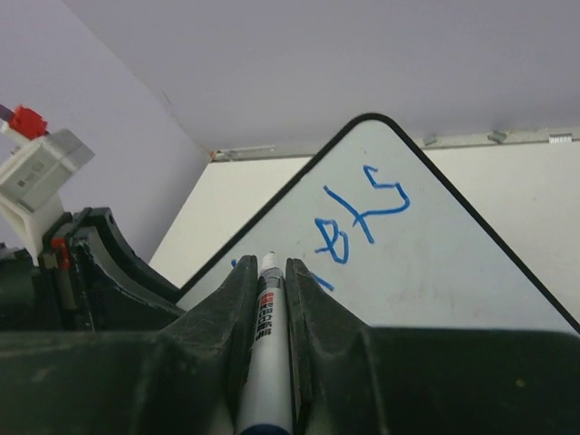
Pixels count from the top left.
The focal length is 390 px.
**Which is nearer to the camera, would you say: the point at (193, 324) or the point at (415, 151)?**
the point at (193, 324)

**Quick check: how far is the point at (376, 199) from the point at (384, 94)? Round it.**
about 0.36 meters

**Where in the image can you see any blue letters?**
(360, 217)

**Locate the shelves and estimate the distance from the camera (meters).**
no shelves visible

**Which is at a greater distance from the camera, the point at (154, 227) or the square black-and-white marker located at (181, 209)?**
no square black-and-white marker in view

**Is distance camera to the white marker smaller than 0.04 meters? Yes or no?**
no

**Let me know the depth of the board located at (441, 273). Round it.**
about 0.31 meters

